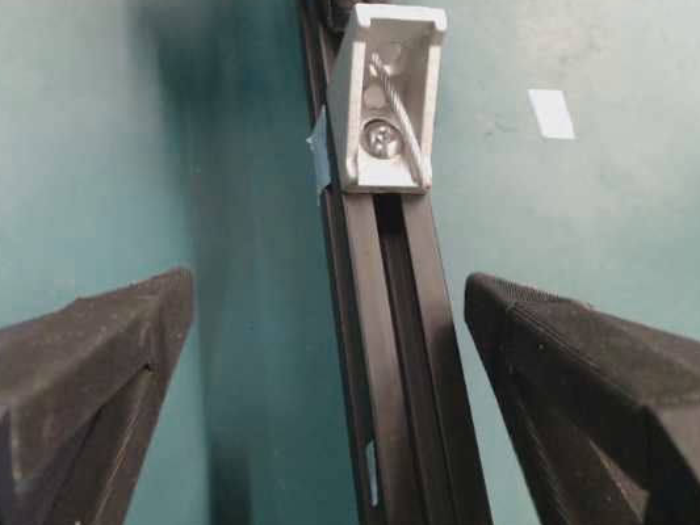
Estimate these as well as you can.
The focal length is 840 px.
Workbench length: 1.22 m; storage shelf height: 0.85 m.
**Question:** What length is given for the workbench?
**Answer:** 1.22 m

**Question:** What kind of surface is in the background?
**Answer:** It is a smooth, blue-green surface with some scuffs and marks.

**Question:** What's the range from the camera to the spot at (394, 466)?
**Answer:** 149 mm

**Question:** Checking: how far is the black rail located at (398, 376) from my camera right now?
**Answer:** 158 mm

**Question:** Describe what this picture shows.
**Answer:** Two dark gripper fingers are on either side of a black slotted rail with a silver bracket screwed to it, above a blue-green surface.

